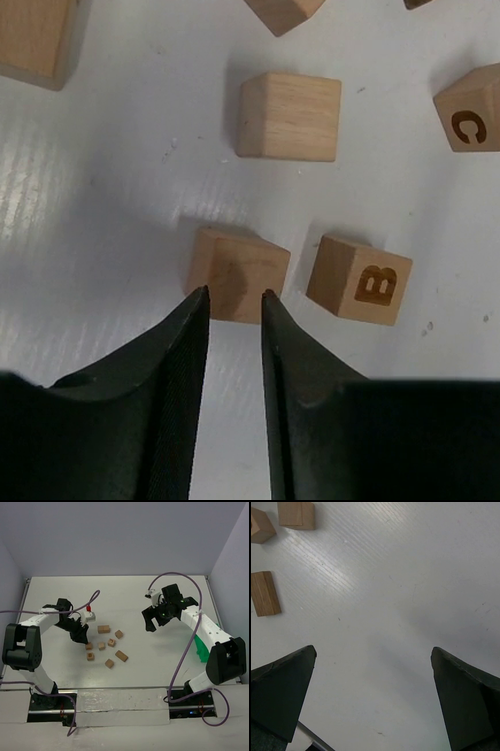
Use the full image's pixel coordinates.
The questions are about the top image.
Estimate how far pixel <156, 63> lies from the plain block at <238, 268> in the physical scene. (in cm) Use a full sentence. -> Measured in 3D, the distance from the plain block at <238, 268> to pixel <156, 63> is 8.2 centimetres.
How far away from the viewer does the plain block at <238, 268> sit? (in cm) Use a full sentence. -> From the viewpoint of this photo, the plain block at <238, 268> is 16.1 centimetres away.
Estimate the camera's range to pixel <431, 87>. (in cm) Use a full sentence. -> The z-distance from the camera to pixel <431, 87> is 20.9 centimetres.
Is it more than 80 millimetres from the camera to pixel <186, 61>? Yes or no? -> yes
